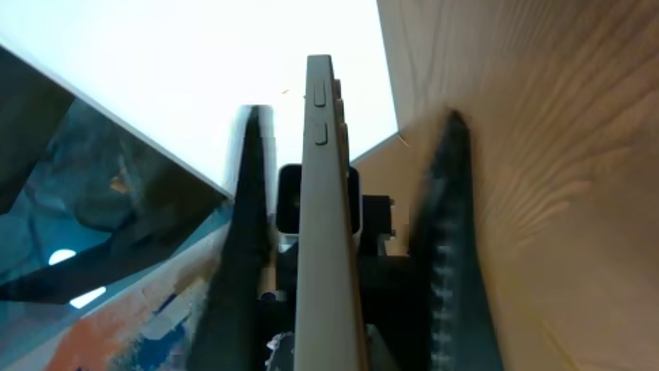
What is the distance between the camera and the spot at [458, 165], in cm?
11.2 centimeters

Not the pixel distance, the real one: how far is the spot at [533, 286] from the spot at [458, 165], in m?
0.661 meters

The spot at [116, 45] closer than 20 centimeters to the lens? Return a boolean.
false

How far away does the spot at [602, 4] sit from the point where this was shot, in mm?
245 millimeters

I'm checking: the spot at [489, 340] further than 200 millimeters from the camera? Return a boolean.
false

